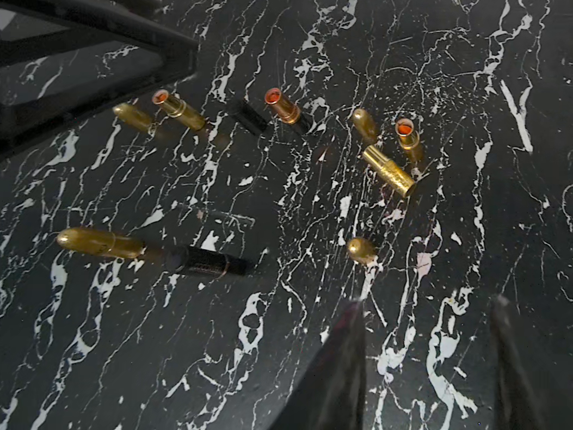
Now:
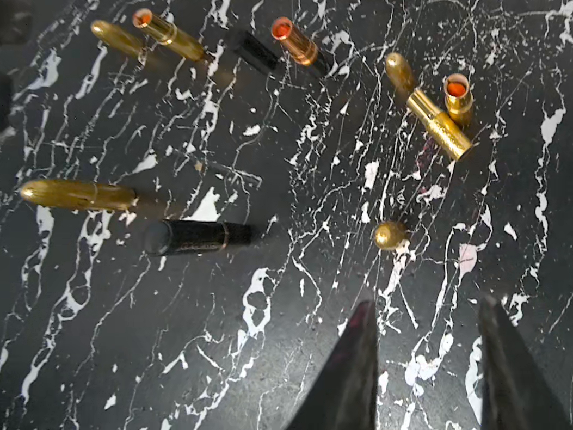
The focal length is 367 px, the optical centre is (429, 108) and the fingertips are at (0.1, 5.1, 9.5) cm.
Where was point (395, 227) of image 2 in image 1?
[366, 242]
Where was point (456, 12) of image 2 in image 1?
[407, 77]
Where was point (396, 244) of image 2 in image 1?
[367, 256]
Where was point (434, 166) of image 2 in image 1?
[395, 194]
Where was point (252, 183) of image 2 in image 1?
[247, 223]
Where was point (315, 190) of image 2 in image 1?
[300, 223]
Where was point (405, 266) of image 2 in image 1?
[374, 277]
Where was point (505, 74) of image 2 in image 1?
[446, 120]
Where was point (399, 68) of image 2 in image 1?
[363, 120]
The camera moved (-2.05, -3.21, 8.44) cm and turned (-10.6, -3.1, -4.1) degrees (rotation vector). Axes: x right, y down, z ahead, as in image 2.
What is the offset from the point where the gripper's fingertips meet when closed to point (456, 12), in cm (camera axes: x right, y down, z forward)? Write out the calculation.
In image 1: (407, 77)
Lens distortion: small
Without the rotation = (407, 77) rotated by (10.6, 3.1, 4.1) degrees = (431, 6)
Disparity in x = 431 - 456 = -25 px
Pixels from centre = 431 - 429 = 2 px
Depth = (focal length · move right - pixels from centre · move ahead) / disparity = (367 · (-2.05) - 2 · 8.44) / (-25) = (-752.35 - 16.88) / (-25) = -769.23 / (-25) = 30.8 cm
Right of the camera ≈ 2.2 cm
Down from the camera ≈ -7.5 cm
From the fingertips = (right, down, depth) - fingertips = (2.2, -7.5, 30.8) - (0.1, 5.1, 9.5) = (2.1, -12.6, 21.3) cm
Between the fingers? no
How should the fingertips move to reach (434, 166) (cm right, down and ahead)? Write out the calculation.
In image 1: (395, 194)
Lens distortion: small, but non-square pixels can throw off triangulation
Depth by eye ≈ 28.0 cm
Right of the camera ≈ 0.3 cm
Down from the camera ≈ 4.1 cm
From the fingertips = (right, down, depth) - fingertips = (0.3, 4.1, 28.0) - (0.1, 5.1, 9.5) = (0.2, -1.0, 18.5) cm
Between the fingers? no
